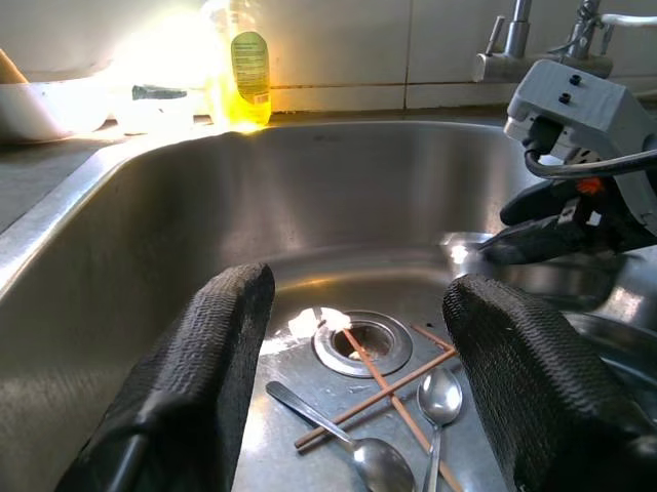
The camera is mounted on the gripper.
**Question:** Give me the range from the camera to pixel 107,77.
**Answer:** Looks like 472 mm.

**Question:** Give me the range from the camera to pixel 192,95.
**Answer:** Looks like 477 mm.

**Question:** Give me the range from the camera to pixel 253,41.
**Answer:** Looks like 424 mm.

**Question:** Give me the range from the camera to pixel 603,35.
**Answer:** Looks like 452 mm.

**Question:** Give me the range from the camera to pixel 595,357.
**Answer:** Looks like 65 mm.

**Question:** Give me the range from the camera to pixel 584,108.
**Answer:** Looks like 207 mm.

